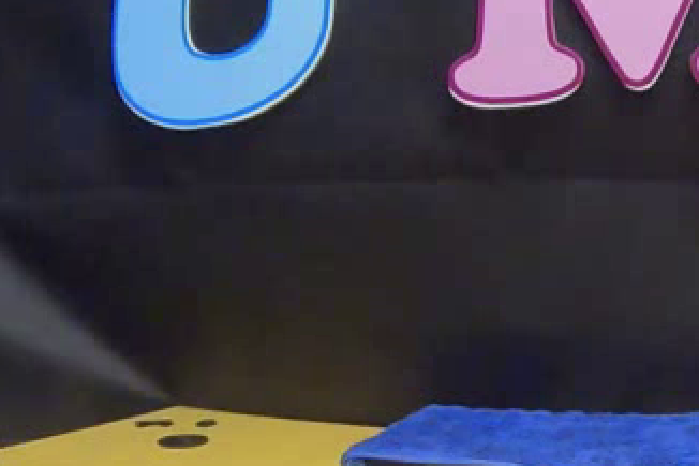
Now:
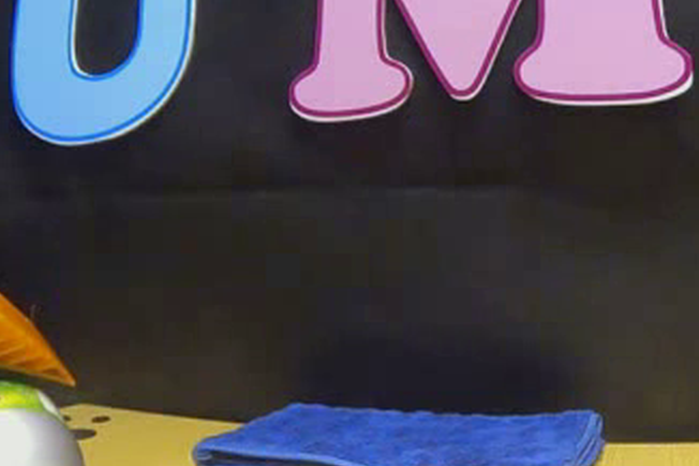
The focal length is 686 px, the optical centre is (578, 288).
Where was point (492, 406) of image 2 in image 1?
[646, 405]
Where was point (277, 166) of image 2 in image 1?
[426, 154]
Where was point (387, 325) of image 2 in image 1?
[545, 321]
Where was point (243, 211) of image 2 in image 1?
[389, 201]
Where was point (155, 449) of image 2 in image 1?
[285, 454]
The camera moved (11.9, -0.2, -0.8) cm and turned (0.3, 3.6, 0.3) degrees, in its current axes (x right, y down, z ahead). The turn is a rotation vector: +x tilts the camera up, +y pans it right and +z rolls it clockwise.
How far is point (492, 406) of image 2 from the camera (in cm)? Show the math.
In image 1: (646, 405)
Lens distortion: too large to triangulate
Depth by eye ≈ 69.7 cm
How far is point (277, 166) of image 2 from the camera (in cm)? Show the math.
In image 1: (426, 154)
Lens distortion: too large to triangulate
Depth by eye ≈ 63.2 cm
